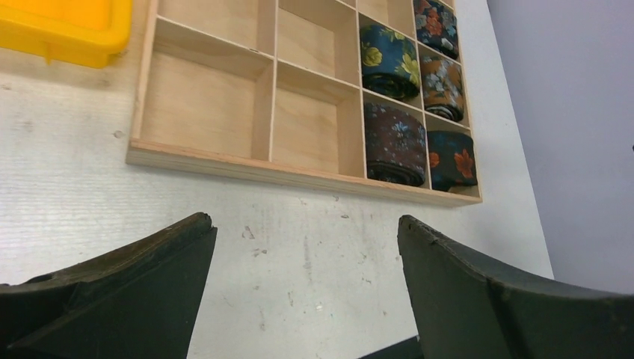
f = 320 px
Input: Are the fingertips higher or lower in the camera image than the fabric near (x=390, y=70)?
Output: In the camera image, the fingertips appear lower than the fabric near (x=390, y=70).
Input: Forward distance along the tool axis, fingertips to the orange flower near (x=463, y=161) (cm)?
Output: Roughly 21.9 cm ahead of the tips.
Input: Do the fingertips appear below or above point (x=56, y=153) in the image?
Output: In the image, the fingertips are below point (x=56, y=153).
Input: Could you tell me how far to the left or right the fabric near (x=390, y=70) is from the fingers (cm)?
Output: That's 9.1 cm right.
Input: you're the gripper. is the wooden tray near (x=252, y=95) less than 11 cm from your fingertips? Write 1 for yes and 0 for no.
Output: 0
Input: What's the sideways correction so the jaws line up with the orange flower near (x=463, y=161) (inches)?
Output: Should be 7.9 in right.
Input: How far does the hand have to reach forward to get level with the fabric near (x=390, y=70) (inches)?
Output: 10.3 in from the fingertips.
